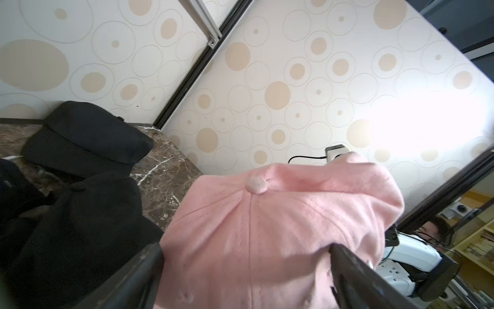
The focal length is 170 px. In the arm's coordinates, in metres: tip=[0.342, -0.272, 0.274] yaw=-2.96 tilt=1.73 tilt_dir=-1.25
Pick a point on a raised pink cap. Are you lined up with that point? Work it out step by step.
Raised pink cap: pixel (281, 227)
Where the gripper would land if lowered straight down: (245, 251)
Offset right in the image ≈ 0.004 m
Offset up in the image ≈ -0.002 m
Image right, in the arm's axes = (cos(yaw), sin(yaw)) = (cos(-2.96), sin(-2.96)) = (-0.984, -0.181)
Image up, in the arm's axes = (-sin(yaw), cos(yaw)) = (0.181, -0.984)
Move = offset right × image right + offset up × image up = 0.004 × (-0.984, -0.181) + (-0.002) × (0.181, -0.984) = (-0.004, 0.001) m
New position = tip + move = (0.342, -0.272) + (-0.004, 0.001) = (0.338, -0.271) m
Length of the move = √((-0.004)² + 0.001²) = 0.004 m
Lined up (within 0.02 m)? 0.004 < 0.02, so yes
